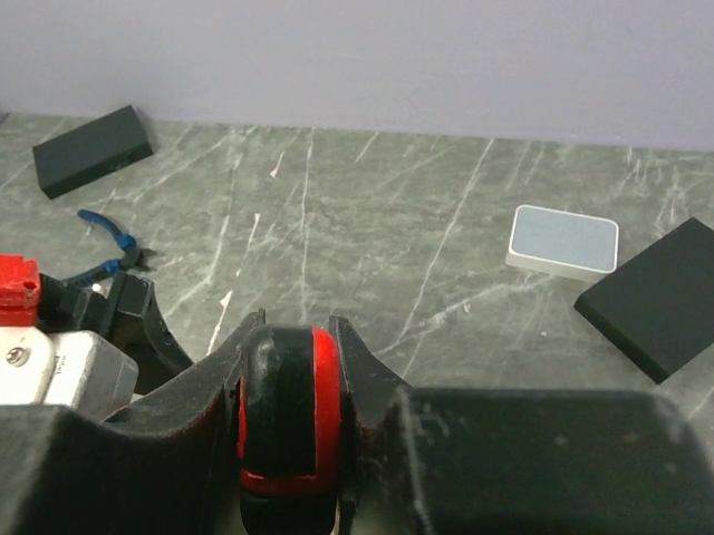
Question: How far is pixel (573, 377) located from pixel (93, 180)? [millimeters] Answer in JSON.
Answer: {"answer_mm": 648}

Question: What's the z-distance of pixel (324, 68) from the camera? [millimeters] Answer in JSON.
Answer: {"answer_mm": 606}

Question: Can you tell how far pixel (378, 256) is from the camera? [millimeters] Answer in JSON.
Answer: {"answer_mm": 554}

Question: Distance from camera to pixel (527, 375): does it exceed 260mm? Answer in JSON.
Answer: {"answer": true}

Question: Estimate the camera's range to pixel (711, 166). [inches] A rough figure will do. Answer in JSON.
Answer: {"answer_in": 23}

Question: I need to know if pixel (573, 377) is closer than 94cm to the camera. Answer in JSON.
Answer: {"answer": true}

